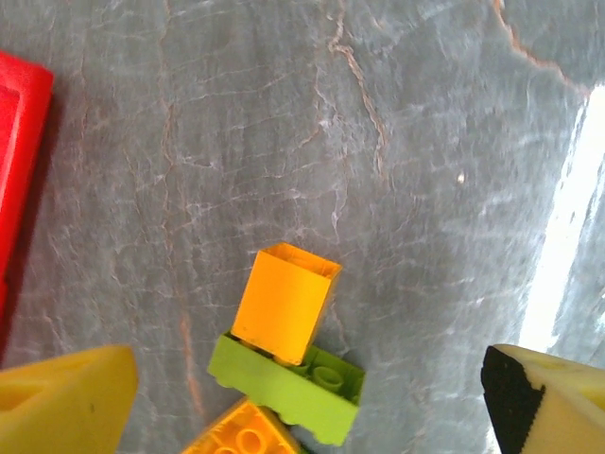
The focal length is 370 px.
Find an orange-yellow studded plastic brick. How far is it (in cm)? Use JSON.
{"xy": [290, 283], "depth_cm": 14.8}
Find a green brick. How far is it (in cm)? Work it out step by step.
Location: (324, 409)
Endpoints: (216, 343), (355, 413)
Span in pixels = sqrt((355 - 216)**2 + (413 - 343)**2) = 156 px
Physical span ~ 6.4 cm
Depth = focal length * physical span / span in pixels = 370 * 6.4 / 156 = 15.2 cm
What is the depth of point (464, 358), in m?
0.160
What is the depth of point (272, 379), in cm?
15.2
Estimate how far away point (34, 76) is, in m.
0.173
